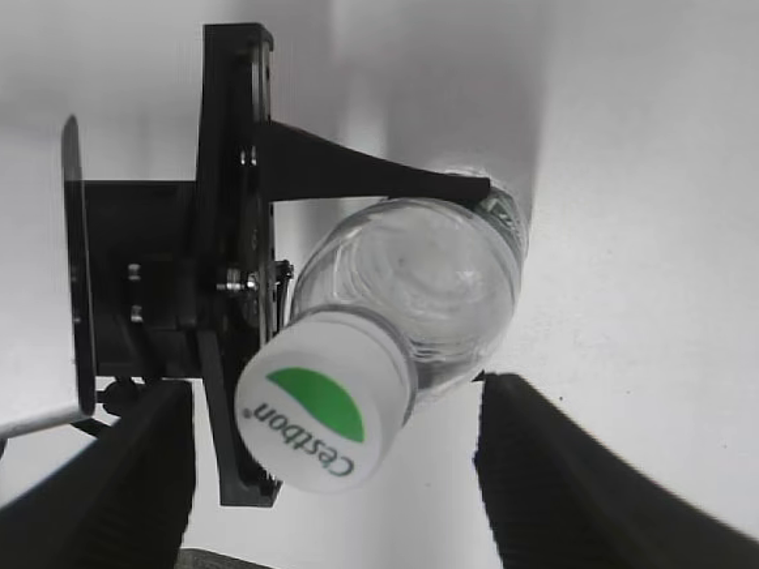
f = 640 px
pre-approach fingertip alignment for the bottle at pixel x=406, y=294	right by 2 cm, up by 1 cm
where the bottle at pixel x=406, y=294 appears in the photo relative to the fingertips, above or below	above
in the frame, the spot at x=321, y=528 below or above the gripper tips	below
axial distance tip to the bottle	5 cm
